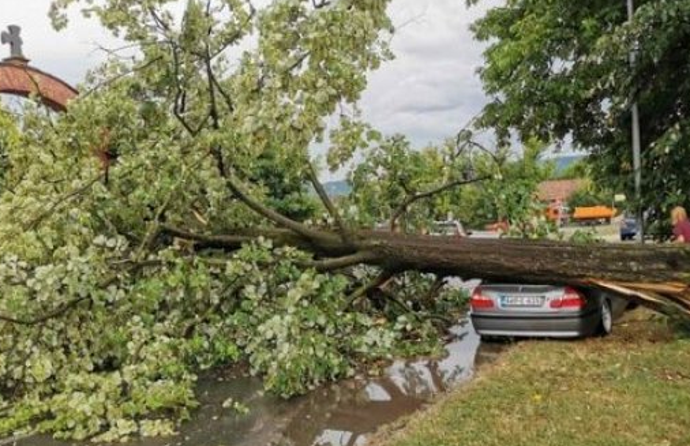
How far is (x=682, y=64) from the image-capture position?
10.2 m

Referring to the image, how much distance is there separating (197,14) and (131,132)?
1.63 metres

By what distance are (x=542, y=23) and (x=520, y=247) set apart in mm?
7282

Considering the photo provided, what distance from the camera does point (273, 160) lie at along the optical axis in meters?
8.41

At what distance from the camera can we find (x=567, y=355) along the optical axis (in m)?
7.47

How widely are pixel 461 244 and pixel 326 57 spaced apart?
289 centimetres

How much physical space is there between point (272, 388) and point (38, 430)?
2.23 m

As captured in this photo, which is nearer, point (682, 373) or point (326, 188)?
point (682, 373)

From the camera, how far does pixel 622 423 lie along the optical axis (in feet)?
16.3

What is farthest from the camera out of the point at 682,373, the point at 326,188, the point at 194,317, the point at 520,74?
the point at 520,74

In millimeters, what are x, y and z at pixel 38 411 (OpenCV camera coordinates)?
(-2949, 1812, 6369)

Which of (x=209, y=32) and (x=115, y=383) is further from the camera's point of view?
(x=209, y=32)

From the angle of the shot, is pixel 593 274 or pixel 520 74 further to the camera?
pixel 520 74

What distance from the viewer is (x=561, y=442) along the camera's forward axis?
4.64 meters

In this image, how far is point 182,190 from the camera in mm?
7985

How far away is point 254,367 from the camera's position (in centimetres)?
703

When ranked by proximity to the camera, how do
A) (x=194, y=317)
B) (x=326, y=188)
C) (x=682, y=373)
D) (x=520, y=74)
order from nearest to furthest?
(x=682, y=373), (x=194, y=317), (x=326, y=188), (x=520, y=74)

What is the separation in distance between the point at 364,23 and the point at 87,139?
3.65 m

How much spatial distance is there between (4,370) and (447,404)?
4.26m

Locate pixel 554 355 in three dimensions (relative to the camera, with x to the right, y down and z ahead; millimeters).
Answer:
(2332, 1477, 7545)

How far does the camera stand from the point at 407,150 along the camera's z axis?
32.4ft

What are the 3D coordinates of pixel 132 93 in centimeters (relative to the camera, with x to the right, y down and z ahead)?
(-267, -163, 848)

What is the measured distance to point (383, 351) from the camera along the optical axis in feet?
26.5
